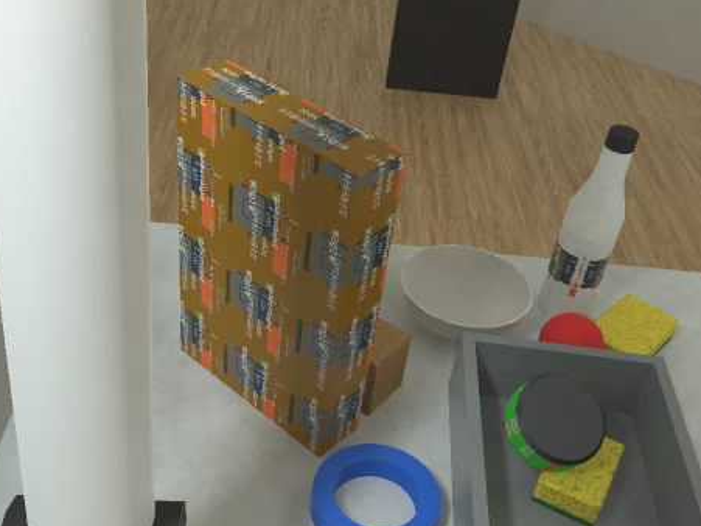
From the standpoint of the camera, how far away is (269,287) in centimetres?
73.7

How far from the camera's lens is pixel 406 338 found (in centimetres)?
83.8

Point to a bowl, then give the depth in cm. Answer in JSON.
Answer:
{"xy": [465, 290], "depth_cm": 101.1}

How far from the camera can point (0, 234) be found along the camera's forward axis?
39.6 centimetres

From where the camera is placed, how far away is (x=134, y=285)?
423 millimetres

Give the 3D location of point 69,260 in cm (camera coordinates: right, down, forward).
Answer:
(-13.0, -0.1, 39.3)

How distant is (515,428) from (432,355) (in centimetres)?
18.7

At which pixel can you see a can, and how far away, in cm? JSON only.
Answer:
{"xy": [555, 422], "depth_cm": 75.3}

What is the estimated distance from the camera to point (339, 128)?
26.23 inches

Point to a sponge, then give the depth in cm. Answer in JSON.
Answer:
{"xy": [580, 486], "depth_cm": 75.9}

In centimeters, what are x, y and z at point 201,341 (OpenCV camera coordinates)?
(-15.0, 7.9, 85.2)

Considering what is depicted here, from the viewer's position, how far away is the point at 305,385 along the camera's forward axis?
0.759 metres

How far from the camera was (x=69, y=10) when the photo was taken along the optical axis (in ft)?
1.123

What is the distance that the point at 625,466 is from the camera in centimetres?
82.5
